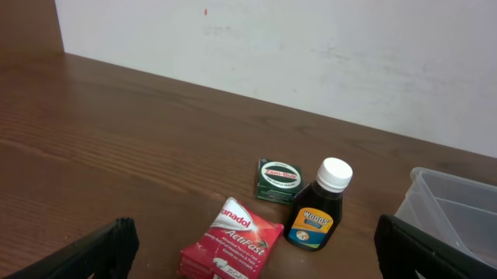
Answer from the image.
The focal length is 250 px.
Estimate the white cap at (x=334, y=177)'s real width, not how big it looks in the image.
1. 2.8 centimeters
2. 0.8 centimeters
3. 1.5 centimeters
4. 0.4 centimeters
1. 2.8 centimeters
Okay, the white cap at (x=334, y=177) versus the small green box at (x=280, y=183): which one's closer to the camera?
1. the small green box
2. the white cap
2. the white cap
